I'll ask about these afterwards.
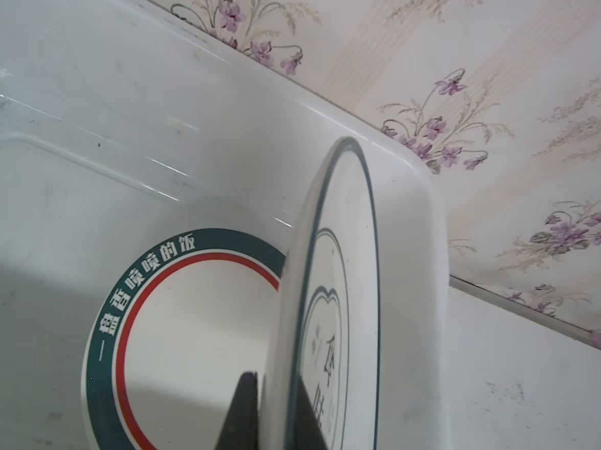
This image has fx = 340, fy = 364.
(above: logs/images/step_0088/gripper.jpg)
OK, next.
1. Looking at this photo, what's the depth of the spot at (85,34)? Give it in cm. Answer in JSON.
{"answer_cm": 23.0}
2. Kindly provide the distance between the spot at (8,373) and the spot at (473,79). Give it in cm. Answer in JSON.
{"answer_cm": 41.5}
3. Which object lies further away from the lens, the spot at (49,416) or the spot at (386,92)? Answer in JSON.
{"answer": "spot at (386,92)"}
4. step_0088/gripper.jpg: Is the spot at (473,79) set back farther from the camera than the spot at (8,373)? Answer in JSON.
{"answer": true}
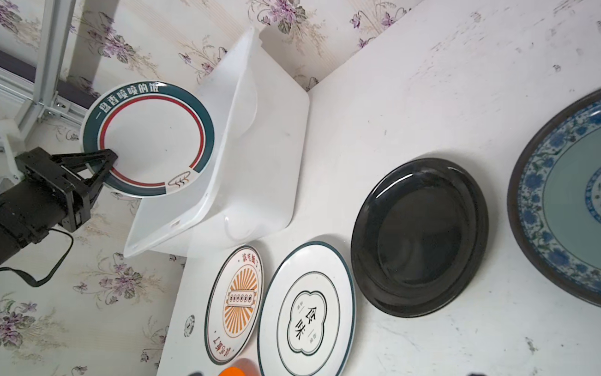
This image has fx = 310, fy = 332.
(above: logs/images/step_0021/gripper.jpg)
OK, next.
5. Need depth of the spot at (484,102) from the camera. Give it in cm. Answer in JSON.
{"answer_cm": 30.2}
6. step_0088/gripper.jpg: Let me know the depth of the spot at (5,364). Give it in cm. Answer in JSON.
{"answer_cm": 23.4}
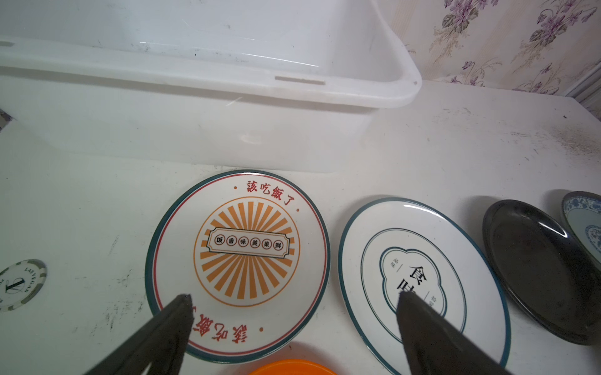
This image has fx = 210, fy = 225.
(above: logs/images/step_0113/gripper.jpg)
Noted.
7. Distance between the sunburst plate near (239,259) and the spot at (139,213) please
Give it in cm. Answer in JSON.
{"answer_cm": 12.4}
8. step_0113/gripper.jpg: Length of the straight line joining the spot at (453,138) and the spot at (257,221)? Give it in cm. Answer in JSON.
{"answer_cm": 37.8}
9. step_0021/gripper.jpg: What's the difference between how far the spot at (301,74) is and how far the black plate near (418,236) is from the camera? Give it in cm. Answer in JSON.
{"answer_cm": 34.5}
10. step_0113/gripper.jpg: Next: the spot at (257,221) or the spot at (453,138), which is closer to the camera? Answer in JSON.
{"answer": "spot at (257,221)"}
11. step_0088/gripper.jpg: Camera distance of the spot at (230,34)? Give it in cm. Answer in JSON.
{"answer_cm": 27.2}
